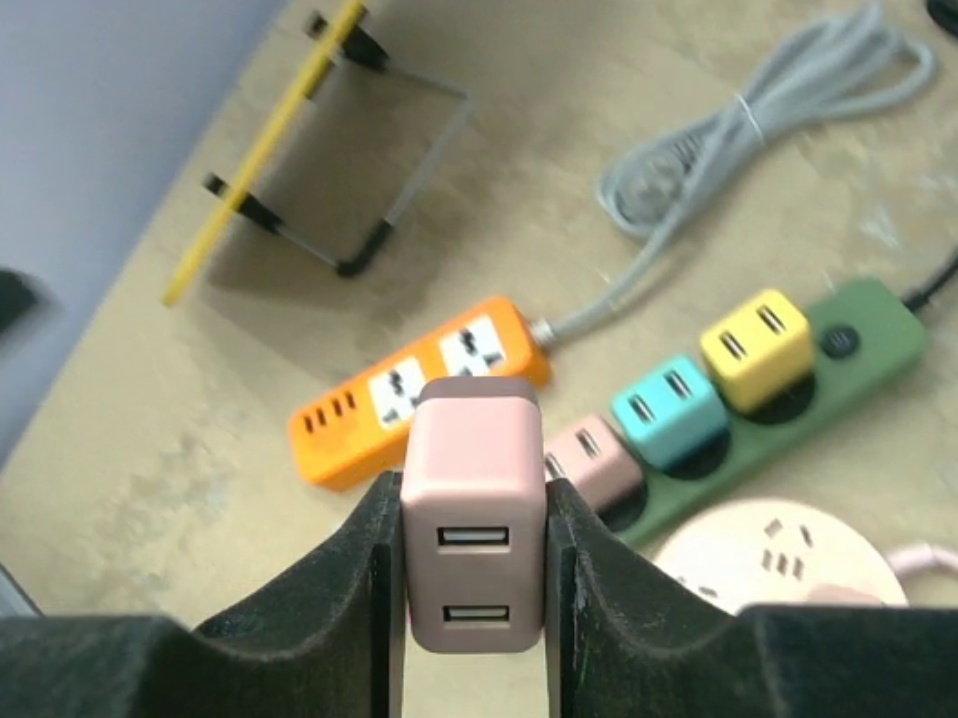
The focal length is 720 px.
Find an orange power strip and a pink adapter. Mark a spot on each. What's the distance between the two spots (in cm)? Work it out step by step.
Orange power strip: pixel (349, 437), depth ≈ 41.7 cm
Pink adapter: pixel (475, 473), depth ≈ 12.4 cm
Offset across the image ≈ 7.7 cm
Depth offset = 41.7 − 12.4 = 29.3 cm
Distance = √(offset across the image² + depth offset²) = √(7.7² + 29.3²) = 30.3 cm
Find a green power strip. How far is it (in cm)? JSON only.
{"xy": [886, 337], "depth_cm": 31.2}
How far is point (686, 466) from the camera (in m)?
0.331
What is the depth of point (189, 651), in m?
0.040
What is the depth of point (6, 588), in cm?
55.3
